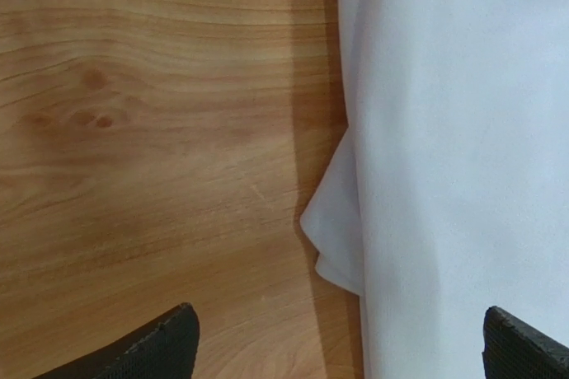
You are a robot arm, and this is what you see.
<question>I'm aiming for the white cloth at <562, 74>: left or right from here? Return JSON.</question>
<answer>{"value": "right"}</answer>
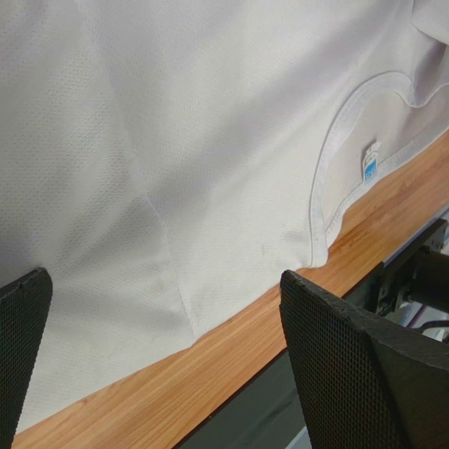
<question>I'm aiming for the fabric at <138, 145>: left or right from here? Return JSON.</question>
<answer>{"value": "left"}</answer>
